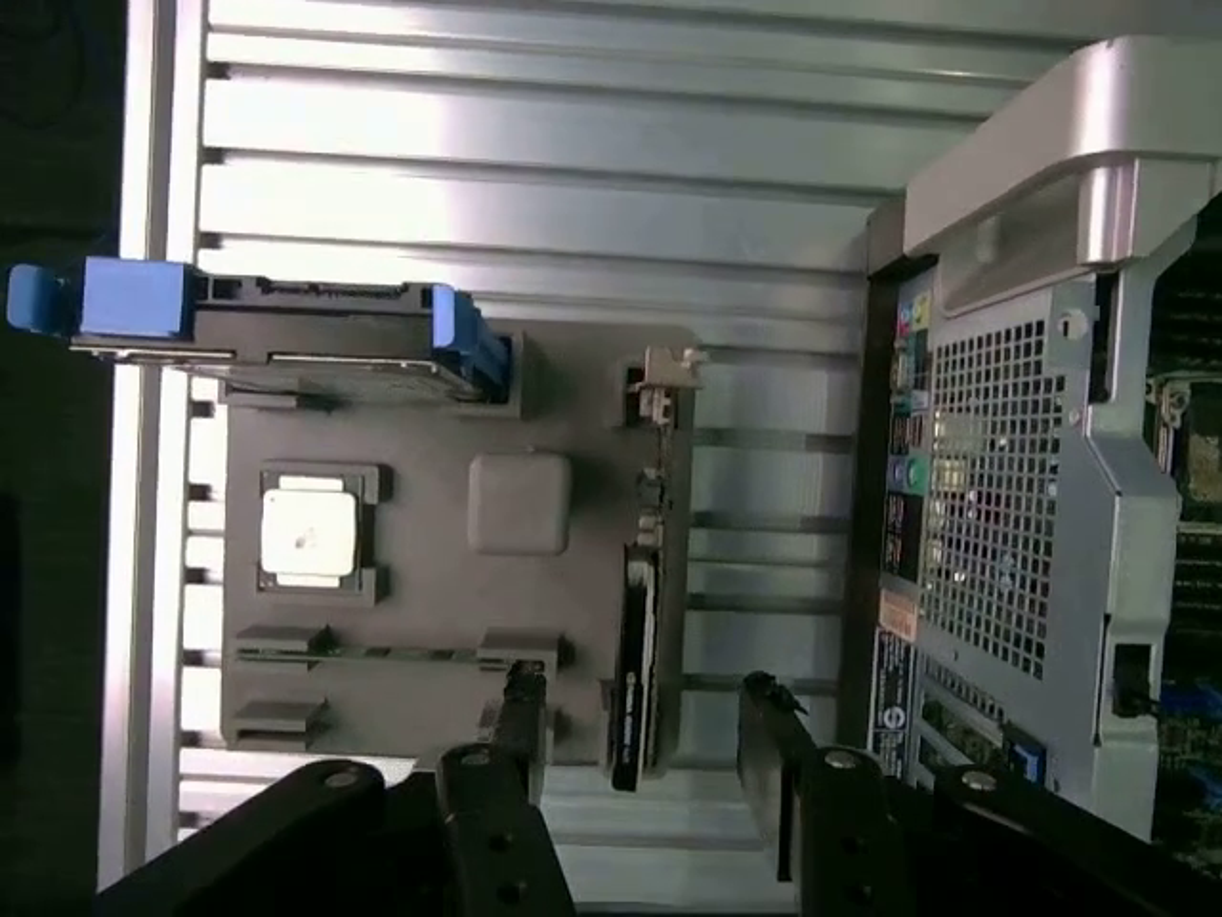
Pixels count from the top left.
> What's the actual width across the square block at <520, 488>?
Approximately 2.8 centimeters
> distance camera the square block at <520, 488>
Approximately 21.5 centimeters
